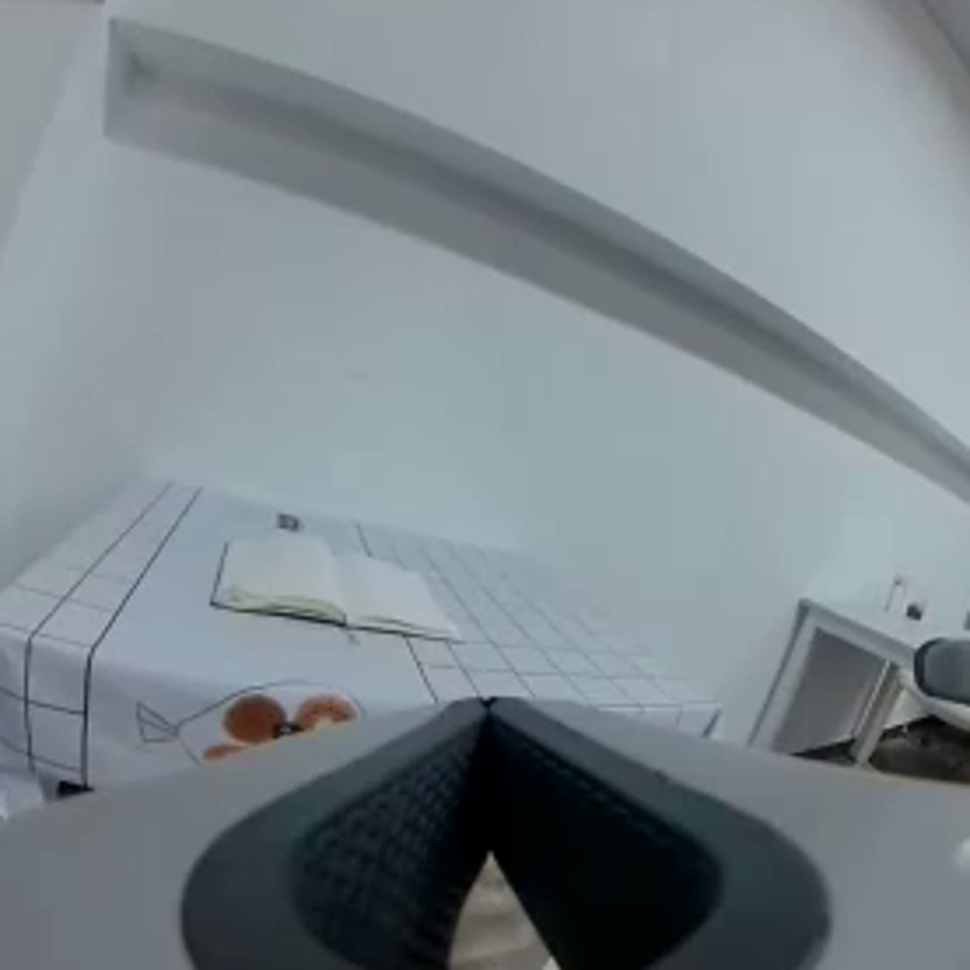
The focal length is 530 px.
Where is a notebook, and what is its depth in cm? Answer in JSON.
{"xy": [285, 572], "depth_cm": 61.7}
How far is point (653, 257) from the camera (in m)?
1.151
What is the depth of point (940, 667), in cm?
16.7
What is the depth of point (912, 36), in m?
1.375
